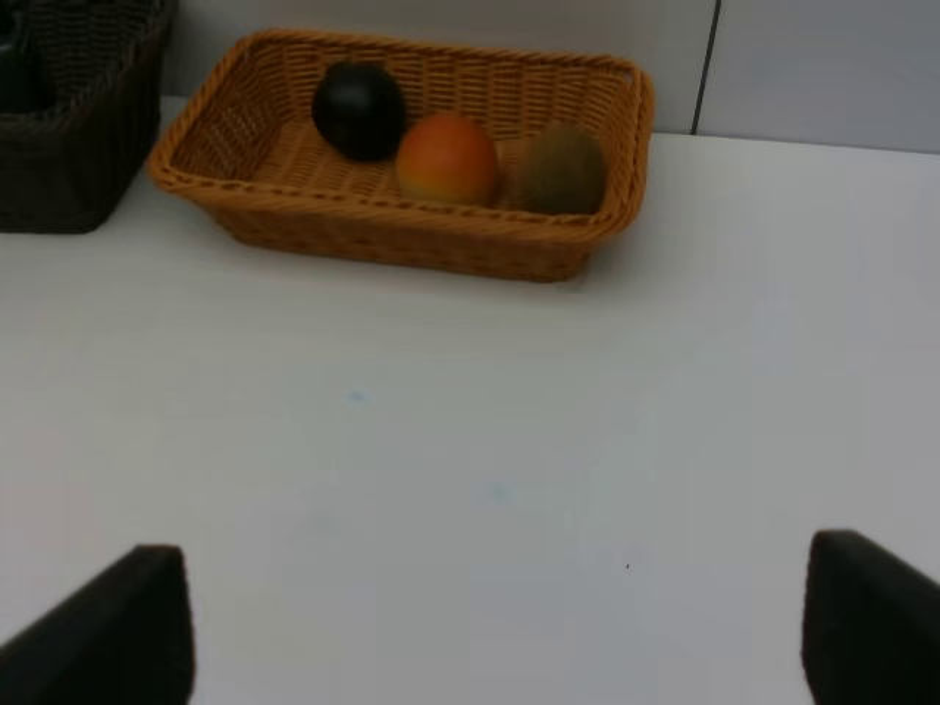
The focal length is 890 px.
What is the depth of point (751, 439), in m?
0.469
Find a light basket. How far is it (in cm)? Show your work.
Pixel: (411, 235)
Opposite edges: (161, 133), (646, 174)
Span in the image = √((646 − 161)² + (174 − 133)²) = 487 px
Actual span ≈ 29.8 cm
Depth = focal length × actual span ÷ span in the image = 890 × 29.8 ÷ 487 = 54.5 cm
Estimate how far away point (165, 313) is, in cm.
53.8
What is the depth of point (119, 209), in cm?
60.8
